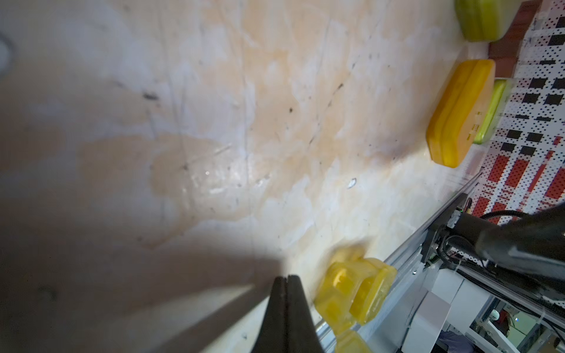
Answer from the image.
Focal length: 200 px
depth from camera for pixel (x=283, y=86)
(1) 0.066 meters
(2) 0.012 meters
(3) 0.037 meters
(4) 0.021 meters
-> (1) 0.066 meters
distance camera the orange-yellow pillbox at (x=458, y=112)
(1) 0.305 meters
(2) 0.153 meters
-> (2) 0.153 meters
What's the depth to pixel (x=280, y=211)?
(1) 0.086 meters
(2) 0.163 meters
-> (1) 0.086 meters
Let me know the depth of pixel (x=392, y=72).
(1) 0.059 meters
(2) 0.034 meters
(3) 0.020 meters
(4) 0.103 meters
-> (4) 0.103 meters
